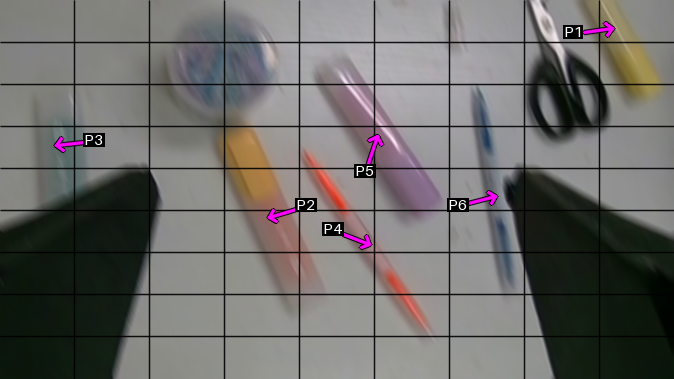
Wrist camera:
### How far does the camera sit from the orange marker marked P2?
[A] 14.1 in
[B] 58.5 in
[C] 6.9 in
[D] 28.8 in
[A] 14.1 in

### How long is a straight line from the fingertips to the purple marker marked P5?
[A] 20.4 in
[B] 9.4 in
[B] 9.4 in

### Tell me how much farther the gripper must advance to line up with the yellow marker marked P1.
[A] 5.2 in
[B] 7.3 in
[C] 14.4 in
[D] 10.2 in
[D] 10.2 in

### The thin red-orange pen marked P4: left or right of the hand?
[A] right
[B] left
[A] right

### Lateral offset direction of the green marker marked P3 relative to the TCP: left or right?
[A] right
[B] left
[B] left

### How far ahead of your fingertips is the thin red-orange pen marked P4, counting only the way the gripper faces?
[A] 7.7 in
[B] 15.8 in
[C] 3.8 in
[C] 3.8 in

